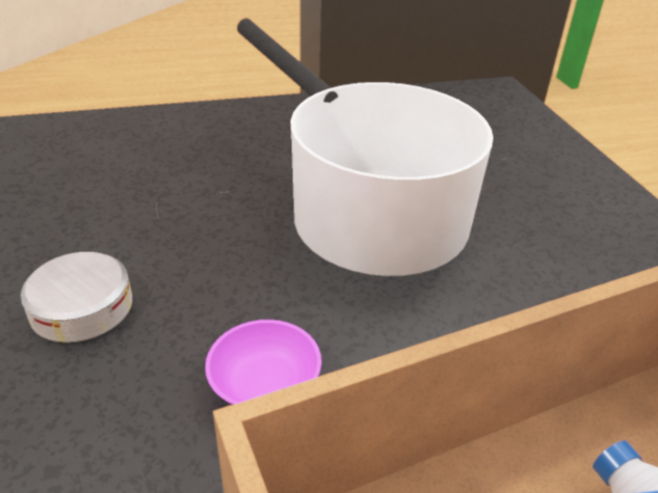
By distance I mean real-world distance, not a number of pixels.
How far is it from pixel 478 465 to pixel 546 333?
4.42 inches

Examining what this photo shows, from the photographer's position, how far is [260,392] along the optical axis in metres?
0.49

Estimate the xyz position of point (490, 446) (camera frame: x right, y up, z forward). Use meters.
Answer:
(0.120, -0.149, 0.460)

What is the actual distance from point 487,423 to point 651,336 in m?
0.15

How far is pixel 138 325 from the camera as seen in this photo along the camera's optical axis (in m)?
0.55

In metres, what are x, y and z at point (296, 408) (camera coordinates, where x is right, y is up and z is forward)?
(-0.018, -0.090, 0.348)

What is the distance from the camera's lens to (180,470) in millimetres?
443

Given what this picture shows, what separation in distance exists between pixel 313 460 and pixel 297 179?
300mm

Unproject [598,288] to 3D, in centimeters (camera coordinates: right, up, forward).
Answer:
(18.7, -2.9, 42.5)

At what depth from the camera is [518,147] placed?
0.82m

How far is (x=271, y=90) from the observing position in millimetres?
2671

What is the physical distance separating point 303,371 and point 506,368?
166 millimetres

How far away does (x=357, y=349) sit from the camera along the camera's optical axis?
1.753 feet

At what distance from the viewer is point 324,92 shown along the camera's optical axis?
66.6 centimetres

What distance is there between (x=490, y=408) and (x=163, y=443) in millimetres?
237

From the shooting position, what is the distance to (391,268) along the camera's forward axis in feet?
1.98

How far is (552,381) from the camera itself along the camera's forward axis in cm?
45.9

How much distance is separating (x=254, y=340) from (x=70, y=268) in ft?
0.58
